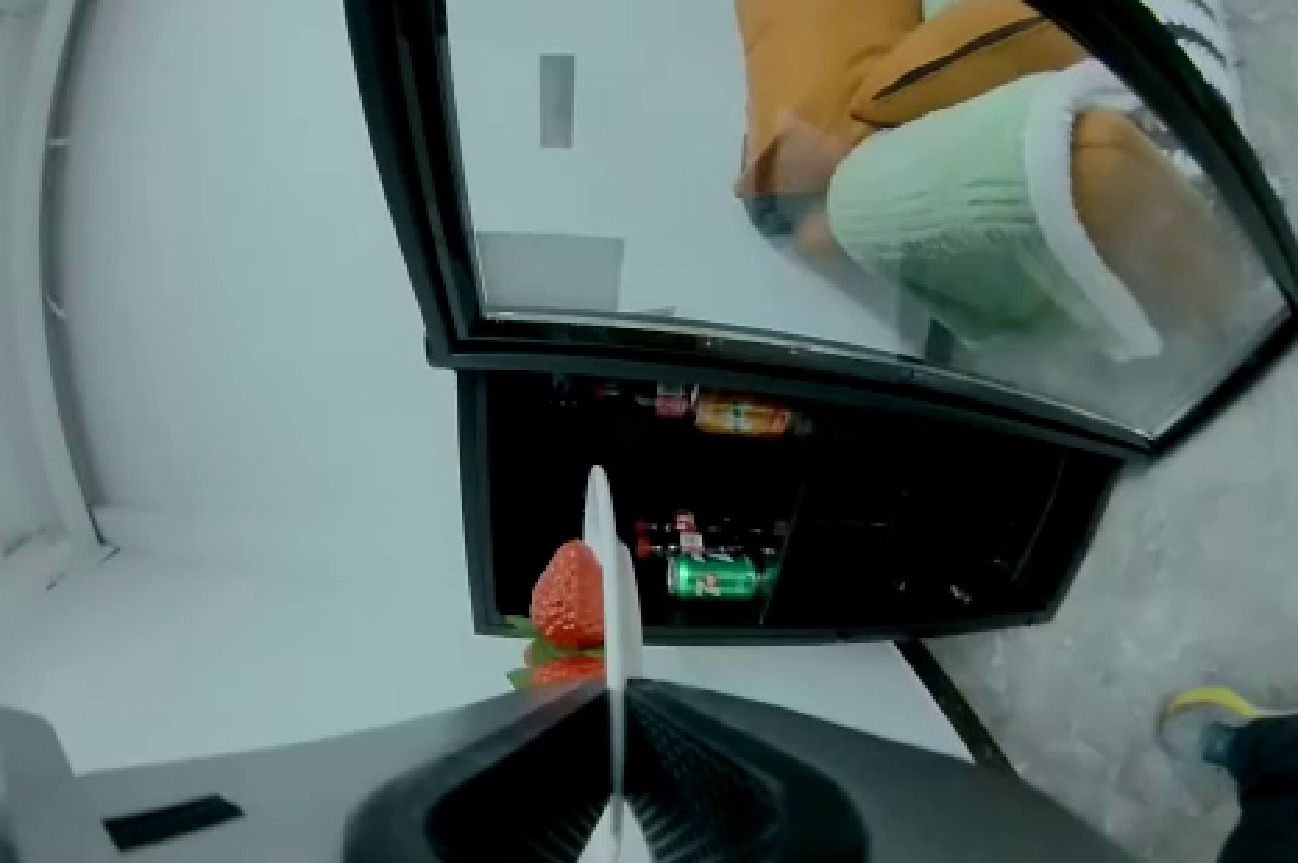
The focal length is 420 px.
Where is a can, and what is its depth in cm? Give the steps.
Pixel: (711, 577)
Edge pixels: (667, 577), (761, 577)
Size in the image = 761 - 667 = 94 px
Real size ≈ 13.3 cm
Depth = focal length * real size / size in the image = 420 * 13.3 / 94 = 59.4 cm
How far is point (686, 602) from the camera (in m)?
0.562
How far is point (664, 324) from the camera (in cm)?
34.3
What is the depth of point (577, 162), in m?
0.236
